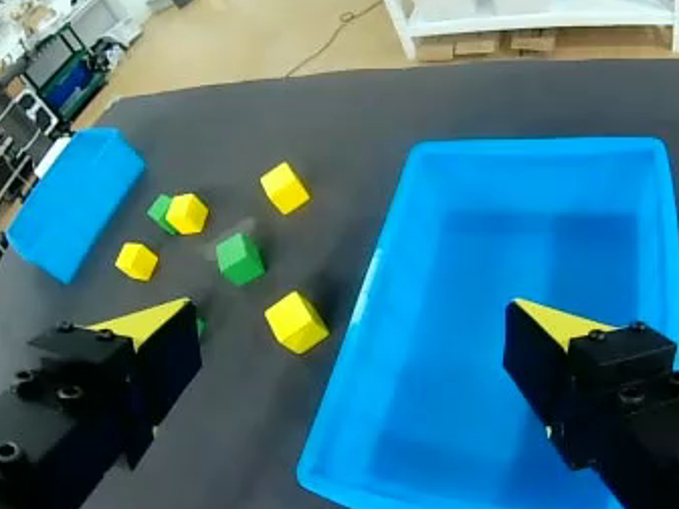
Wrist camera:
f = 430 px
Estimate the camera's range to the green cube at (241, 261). 36.2 centimeters
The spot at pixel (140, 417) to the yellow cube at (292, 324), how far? 22.4 centimeters
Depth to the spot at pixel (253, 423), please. 30.8 centimeters
